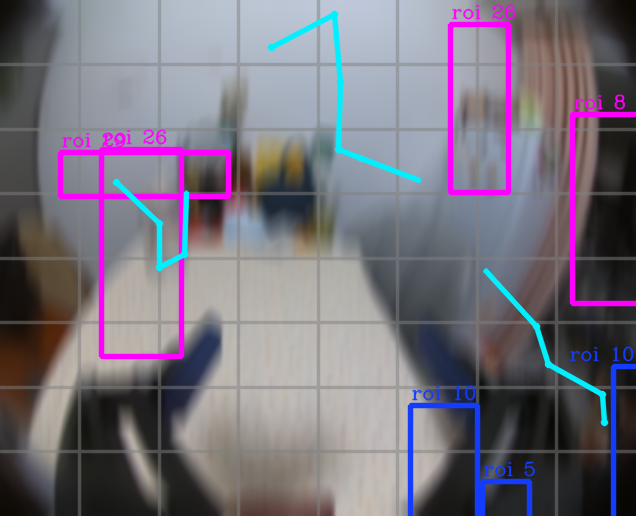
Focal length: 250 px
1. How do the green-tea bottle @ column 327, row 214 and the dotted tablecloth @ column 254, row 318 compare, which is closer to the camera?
The dotted tablecloth.
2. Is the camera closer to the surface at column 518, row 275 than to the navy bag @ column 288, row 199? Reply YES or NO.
NO.
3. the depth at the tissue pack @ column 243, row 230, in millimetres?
Approximately 712 mm.
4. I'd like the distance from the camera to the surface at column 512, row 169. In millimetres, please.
Approximately 802 mm.
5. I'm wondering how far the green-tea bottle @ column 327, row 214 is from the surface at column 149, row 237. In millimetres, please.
Approximately 531 mm.
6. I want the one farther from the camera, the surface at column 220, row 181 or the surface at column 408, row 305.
The surface at column 220, row 181.
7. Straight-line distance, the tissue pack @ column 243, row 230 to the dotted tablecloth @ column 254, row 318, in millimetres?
Approximately 337 mm.
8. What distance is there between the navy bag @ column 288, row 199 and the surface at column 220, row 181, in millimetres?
Approximately 351 mm.
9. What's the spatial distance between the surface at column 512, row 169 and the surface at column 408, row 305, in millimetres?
Approximately 808 mm.
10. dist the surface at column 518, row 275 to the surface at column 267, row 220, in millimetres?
Approximately 1333 mm.
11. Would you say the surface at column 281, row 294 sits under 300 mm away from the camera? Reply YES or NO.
NO.
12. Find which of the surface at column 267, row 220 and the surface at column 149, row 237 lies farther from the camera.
The surface at column 267, row 220.
